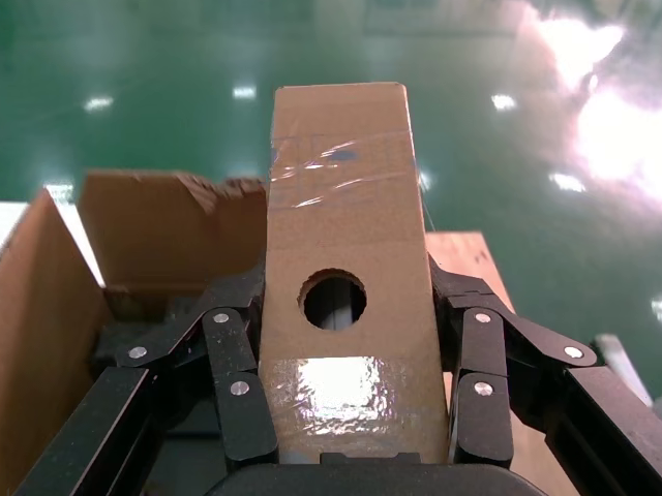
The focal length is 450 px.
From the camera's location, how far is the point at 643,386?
52.50 inches

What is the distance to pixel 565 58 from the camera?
2509mm

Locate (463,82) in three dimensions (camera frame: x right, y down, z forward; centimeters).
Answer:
(66.1, -82.8, 227.0)

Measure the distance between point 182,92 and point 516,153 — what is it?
4.893ft

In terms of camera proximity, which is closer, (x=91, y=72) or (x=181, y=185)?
(x=181, y=185)

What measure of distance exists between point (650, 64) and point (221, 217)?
3.024m

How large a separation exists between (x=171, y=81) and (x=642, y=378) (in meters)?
2.133

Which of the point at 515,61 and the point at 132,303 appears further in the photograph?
the point at 515,61

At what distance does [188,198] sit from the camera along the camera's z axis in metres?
0.403

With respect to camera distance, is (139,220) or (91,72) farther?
(91,72)

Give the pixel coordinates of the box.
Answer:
(342, 207)

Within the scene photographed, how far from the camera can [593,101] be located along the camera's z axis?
228.6cm

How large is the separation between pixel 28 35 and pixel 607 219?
2749 mm

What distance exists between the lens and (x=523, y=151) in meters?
1.983

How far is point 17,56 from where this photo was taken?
80.46 inches

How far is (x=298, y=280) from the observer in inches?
5.28

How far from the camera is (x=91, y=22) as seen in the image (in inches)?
90.15

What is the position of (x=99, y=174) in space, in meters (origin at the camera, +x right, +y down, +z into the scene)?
(-0.199, -0.064, 0.381)
